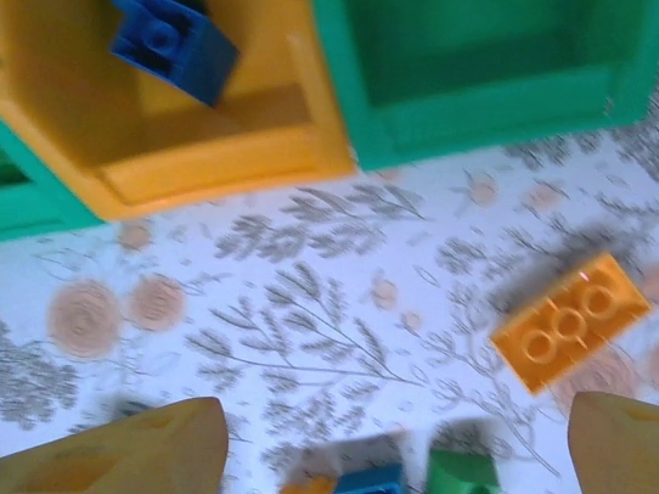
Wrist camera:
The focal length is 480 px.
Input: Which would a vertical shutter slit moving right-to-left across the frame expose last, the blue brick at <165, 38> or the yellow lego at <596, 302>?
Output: The blue brick.
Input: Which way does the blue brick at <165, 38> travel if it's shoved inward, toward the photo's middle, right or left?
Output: Right.
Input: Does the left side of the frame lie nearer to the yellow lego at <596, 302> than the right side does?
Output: No.
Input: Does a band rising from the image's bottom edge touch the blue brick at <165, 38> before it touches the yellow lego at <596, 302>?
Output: No.
